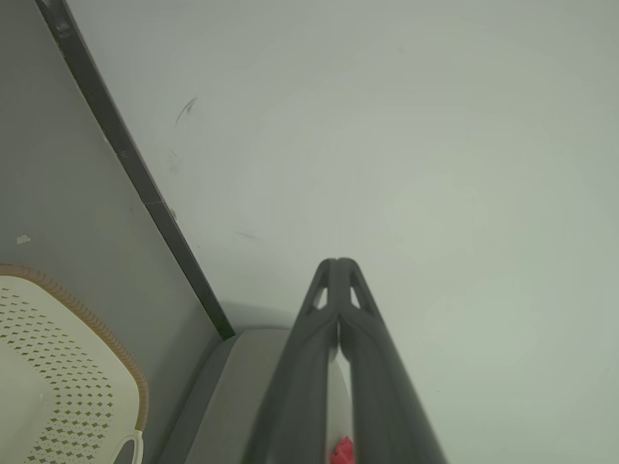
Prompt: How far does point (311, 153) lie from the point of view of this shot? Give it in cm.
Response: 54.0

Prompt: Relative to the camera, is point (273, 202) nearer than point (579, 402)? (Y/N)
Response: Y

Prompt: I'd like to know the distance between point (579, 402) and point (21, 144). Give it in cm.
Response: 133.9

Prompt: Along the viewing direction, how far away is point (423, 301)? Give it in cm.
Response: 68.4

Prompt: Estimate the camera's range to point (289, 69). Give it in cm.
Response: 46.9

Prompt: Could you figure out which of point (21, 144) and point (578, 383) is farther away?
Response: point (578, 383)

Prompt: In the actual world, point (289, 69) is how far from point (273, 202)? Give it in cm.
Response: 23.8

